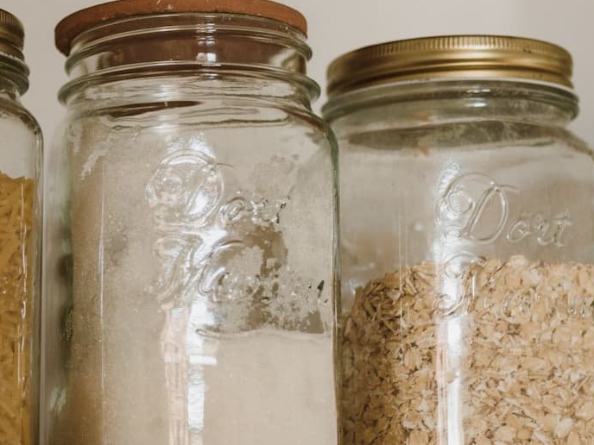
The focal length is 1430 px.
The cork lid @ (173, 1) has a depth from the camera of 567 mm.
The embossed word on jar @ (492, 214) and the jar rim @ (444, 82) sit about 65 mm from each other.
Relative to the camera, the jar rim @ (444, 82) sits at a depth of 647 mm.
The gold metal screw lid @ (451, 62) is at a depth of 643 mm.
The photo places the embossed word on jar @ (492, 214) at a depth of 633 mm.
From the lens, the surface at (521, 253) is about 635 mm away.
